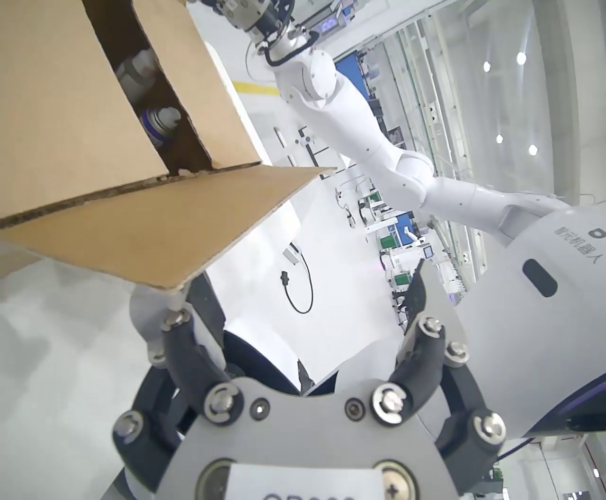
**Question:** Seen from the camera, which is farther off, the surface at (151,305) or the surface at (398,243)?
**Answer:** The surface at (398,243)

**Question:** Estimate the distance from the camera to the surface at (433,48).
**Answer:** 472.3 centimetres

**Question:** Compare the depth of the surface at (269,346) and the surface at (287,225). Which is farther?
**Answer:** The surface at (269,346)

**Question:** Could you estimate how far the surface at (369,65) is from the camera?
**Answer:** 500.4 centimetres

